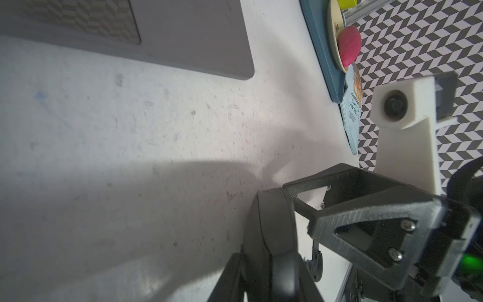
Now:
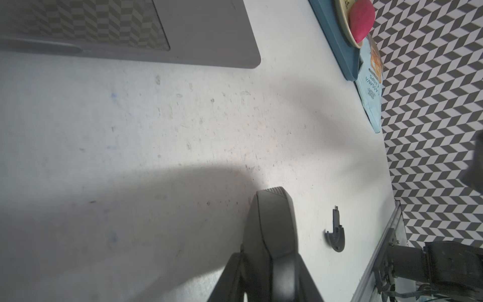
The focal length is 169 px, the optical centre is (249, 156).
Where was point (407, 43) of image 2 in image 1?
[384, 75]
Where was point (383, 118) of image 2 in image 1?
[359, 140]
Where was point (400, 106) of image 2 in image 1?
[374, 131]
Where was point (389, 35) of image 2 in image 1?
[369, 65]
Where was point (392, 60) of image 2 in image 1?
[370, 88]
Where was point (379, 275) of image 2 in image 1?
[350, 298]
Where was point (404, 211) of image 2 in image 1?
hidden
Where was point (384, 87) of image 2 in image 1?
[362, 111]
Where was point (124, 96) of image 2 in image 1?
[60, 98]
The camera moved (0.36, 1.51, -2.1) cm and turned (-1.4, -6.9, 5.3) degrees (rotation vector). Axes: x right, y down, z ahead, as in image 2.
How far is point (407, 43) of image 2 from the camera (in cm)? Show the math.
In image 1: (384, 75)
Lens distortion: small, but non-square pixels can throw off triangulation
Depth by eye ≈ 54.9 cm
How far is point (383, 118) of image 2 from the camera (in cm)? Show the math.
In image 1: (359, 140)
Lens distortion: small
With the camera's turn undone = (359, 140) rotated by (1.4, 6.9, -5.3) degrees = (389, 122)
Shift in x = 389 - 383 = 6 px, too small to triangulate
Depth by eye ≈ 61.6 cm
